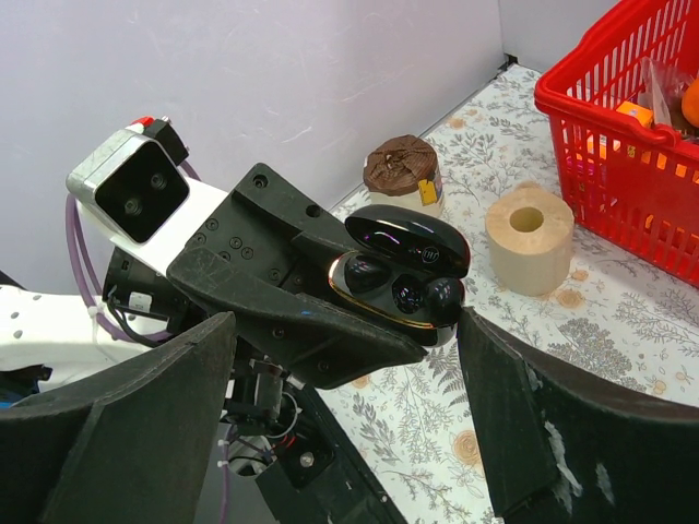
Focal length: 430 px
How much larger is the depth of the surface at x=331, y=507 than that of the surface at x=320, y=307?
14.1 inches.
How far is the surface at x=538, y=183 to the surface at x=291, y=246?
23.1 inches.
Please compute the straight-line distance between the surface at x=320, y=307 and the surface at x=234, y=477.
21.0 inches.
